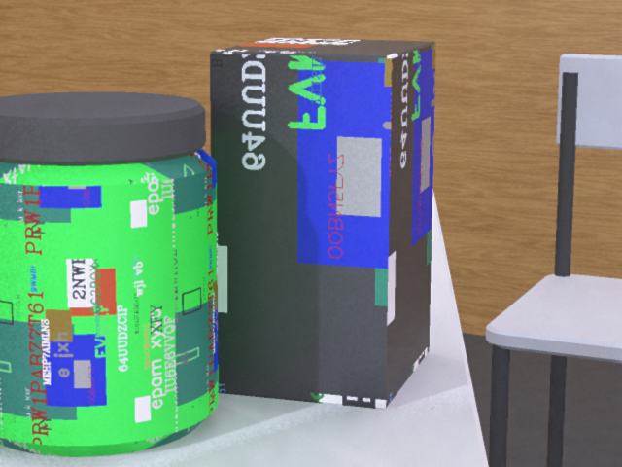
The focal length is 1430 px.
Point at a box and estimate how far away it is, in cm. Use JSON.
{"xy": [323, 216], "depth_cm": 49.6}
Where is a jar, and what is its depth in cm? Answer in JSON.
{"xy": [106, 272], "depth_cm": 44.0}
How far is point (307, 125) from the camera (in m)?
0.49
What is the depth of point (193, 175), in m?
0.45
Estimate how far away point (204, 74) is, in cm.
403.7
